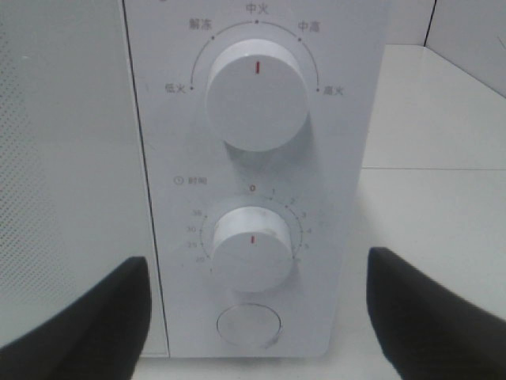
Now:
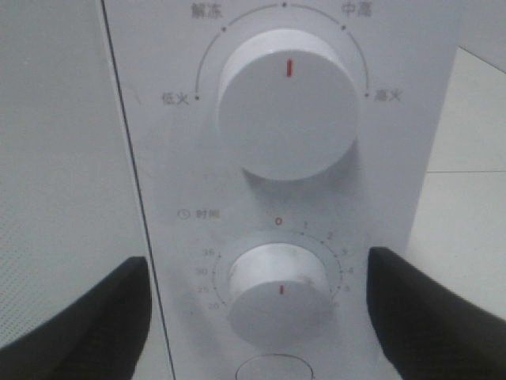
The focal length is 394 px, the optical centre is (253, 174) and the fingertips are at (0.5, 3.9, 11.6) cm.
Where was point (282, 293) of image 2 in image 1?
[252, 242]
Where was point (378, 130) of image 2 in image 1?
[327, 117]
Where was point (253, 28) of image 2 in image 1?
[234, 37]
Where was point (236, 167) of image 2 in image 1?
[220, 143]
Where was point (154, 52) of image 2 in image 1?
[161, 52]
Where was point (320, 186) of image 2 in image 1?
[284, 160]
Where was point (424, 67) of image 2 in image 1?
[359, 70]
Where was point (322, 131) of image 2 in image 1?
[281, 114]
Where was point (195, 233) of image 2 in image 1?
[187, 196]
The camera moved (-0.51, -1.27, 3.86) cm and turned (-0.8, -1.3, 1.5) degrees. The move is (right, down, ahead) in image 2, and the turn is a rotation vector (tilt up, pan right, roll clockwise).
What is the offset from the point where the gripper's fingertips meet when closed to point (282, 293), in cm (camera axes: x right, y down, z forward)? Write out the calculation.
In image 1: (252, 242)
Lens distortion: small
With the camera's turn undone = (252, 242) rotated by (0.8, 1.3, -1.5) degrees = (263, 236)
Parallax in y = 236 - 293 = -57 px
Pixels from centre = 236 - 174 = 62 px
Depth = (focal length * move down - pixels from centre * move ahead) / parallax = (394 * (-1.27) - 62 * 3.86) / (-57) = (-500.38 - 239.32) / (-57) = -739.7 / (-57) = 13.0 cm
Right of the camera = (x - centre x) * depth / focal length = (282 - 253) * 13.0 / 394 = 1.0 cm
Down from the camera = (y - centre y) * depth / focal length = (293 - 174) * 13.0 / 394 = 3.9 cm
From the fingertips = (right, down, depth) - fingertips = (1.0, 3.9, 13.0) - (0.5, 3.9, 11.6) = (0.5, 0.0, 1.4) cm
Would closing now pinch that exact spot? maybe
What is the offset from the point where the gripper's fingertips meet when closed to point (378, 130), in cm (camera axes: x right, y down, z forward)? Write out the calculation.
In image 1: (327, 117)
Lens distortion: small
With the camera's turn undone = (327, 117) rotated by (0.8, 1.3, -1.5) degrees = (335, 109)
Parallax in x = 335 - 378 = -43 px
Pixels from centre = 335 - 253 = 82 px
Depth = (focal length * move right - pixels from centre * move ahead) / parallax = (394 * (-0.51) - 82 * 3.86) / (-43) = (-200.94 - 316.52) / (-43) = -517.46 / (-43) = 12.0 cm
Right of the camera = (x - centre x) * depth / focal length = (378 - 253) * 12.0 / 394 = 3.8 cm
Down from the camera = (y - centre y) * depth / focal length = (130 - 174) * 12.0 / 394 = -1.3 cm
From the fingertips = (right, down, depth) - fingertips = (3.8, -1.3, 12.0) - (0.5, 3.9, 11.6) = (3.3, -5.2, 0.4) cm
Would closing now pinch that exact spot? no
